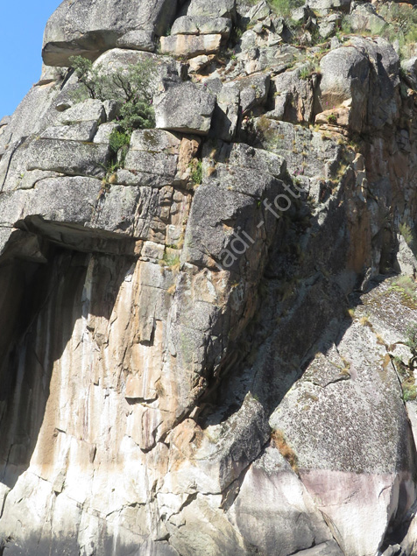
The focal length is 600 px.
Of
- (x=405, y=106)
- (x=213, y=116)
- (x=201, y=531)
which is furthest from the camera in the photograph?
(x=405, y=106)

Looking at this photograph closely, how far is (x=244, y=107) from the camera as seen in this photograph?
14834 mm

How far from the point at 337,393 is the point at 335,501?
6.97ft

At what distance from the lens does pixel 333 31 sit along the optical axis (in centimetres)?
1838

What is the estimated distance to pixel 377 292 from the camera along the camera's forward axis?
14.6 meters

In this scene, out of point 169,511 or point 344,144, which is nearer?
point 169,511

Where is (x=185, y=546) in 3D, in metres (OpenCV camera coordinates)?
(-0.42, 4.95, 11.36)

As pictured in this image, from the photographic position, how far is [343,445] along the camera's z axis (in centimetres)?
1164

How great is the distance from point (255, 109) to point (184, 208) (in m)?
4.05

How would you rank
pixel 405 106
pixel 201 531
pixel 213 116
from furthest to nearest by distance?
pixel 405 106 > pixel 213 116 > pixel 201 531

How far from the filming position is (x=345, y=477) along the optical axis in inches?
446

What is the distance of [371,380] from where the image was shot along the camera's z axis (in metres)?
12.7

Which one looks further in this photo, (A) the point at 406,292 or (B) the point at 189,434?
(A) the point at 406,292

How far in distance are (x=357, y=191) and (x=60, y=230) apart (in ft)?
24.3

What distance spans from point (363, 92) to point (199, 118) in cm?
553

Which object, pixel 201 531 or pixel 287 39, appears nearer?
pixel 201 531

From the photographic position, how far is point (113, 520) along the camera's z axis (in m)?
12.4

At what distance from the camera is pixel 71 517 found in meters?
12.9

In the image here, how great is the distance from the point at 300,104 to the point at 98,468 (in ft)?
32.9

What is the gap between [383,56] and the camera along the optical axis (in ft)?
56.9

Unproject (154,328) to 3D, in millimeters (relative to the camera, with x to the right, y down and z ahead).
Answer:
(-1108, 1046, 12637)

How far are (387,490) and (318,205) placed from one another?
653 centimetres

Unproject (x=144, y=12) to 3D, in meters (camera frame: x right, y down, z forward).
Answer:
(-1.99, -8.33, 18.80)
